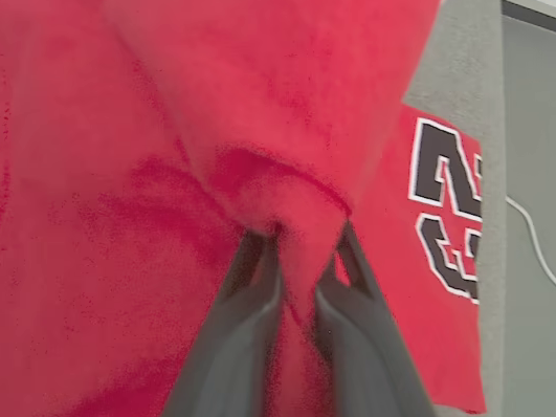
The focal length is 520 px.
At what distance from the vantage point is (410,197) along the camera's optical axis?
0.263 m

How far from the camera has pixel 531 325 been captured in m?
0.796

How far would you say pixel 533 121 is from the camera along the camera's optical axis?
0.834 meters

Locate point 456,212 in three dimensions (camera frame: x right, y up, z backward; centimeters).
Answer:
(10.0, -0.2, -28.2)

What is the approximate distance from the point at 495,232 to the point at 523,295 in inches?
21.42

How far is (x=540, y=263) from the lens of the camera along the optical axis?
81.6 cm

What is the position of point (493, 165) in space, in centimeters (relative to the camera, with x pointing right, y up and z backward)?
(14.3, 2.9, -33.2)

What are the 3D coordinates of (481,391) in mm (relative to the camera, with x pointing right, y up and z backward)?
(114, -102, -279)

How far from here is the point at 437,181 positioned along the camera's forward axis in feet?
0.909

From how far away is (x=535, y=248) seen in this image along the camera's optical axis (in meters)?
0.815

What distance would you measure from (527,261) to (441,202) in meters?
0.623

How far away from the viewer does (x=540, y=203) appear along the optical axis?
82.3 cm

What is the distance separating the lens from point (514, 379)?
0.771 metres

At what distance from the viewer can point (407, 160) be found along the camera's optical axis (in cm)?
26.4
